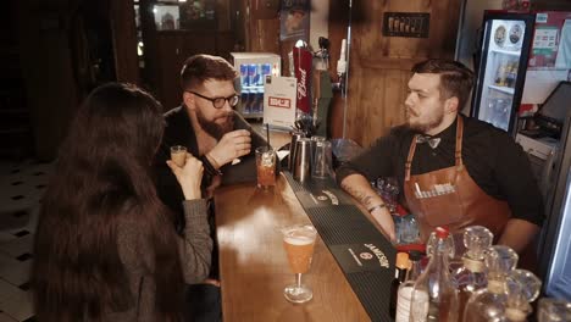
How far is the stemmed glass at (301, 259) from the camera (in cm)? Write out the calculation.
Opposite edges: (299, 225), (300, 303)
True span ≈ 24.3 cm
Span in the image = √((300 - 299)² + (303 - 225)²) = 78 px
Focal length ≈ 440 px
Distance = focal length × true span / span in the image = 440 × 24.3 / 78 = 137.1 cm
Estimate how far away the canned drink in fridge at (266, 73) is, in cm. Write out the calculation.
Opposite edges: (264, 63), (264, 83)
True span ≈ 17.3 cm
Span in the image = 83 - 63 = 20 px
Distance = focal length × true span / span in the image = 440 × 17.3 / 20 = 380.6 cm
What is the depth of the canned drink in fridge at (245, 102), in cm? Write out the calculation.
Opposite edges: (245, 92), (244, 115)
True span ≈ 21.1 cm
Span in the image = √((245 - 244)² + (115 - 92)²) = 23 px
Distance = focal length × true span / span in the image = 440 × 21.1 / 23 = 403.7 cm
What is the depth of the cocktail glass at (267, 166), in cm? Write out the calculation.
Opposite edges: (264, 146), (267, 187)
True span ≈ 20.8 cm
Span in the image = √((267 - 264)² + (187 - 146)²) = 41 px
Distance = focal length × true span / span in the image = 440 × 20.8 / 41 = 223.2 cm
